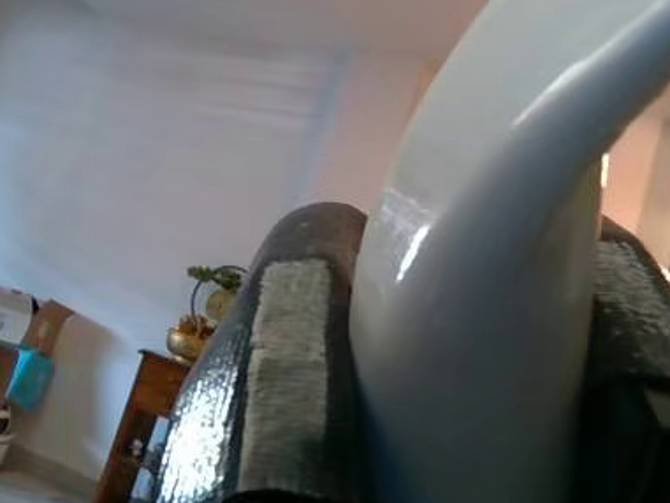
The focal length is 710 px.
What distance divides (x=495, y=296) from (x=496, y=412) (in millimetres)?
11

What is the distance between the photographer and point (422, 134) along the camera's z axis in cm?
6.2

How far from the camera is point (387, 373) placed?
60 millimetres

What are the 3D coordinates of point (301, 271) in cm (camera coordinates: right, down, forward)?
(-0.3, 0.2, 6.9)

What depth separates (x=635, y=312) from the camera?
66 mm

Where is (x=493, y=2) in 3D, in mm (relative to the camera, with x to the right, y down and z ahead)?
(15, -23, 66)

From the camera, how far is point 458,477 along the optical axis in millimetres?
62

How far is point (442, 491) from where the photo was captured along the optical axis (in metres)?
0.06

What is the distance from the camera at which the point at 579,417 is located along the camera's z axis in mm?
64

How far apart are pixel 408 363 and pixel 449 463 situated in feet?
0.03

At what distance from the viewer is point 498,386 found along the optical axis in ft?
0.19

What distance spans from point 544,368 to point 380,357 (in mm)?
13

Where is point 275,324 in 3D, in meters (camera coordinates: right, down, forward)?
(-0.005, 0.007, 0.065)

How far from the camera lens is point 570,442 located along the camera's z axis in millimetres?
63

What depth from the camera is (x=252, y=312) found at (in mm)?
67

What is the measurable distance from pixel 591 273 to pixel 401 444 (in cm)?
2.1
